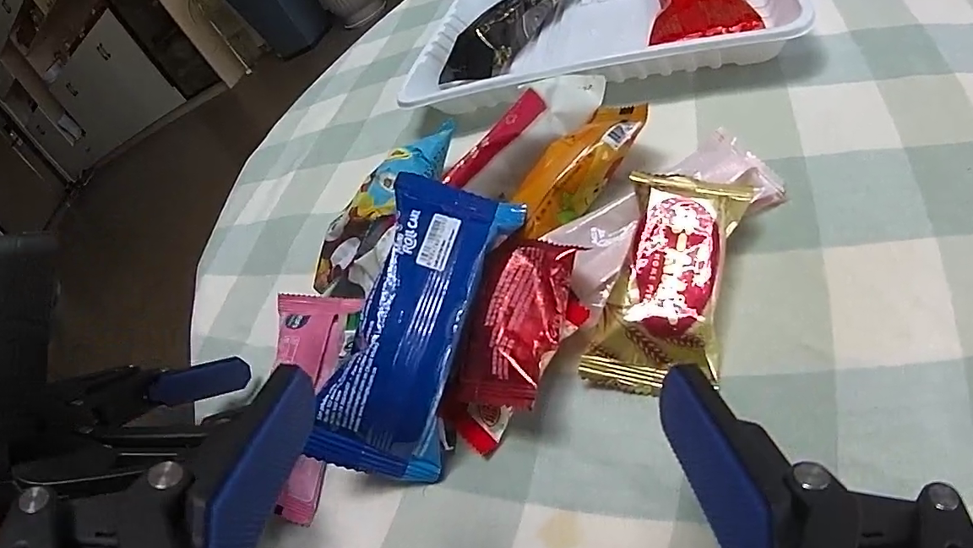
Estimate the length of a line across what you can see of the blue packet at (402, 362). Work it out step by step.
Real size ~ 11.8 cm
Opposite edges: (367, 473), (457, 190)
Size in pixels = sqrt((457 - 367)**2 + (473 - 190)**2) = 297 px
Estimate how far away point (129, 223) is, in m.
2.279
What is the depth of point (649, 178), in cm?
20.1
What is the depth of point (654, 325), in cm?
17.1
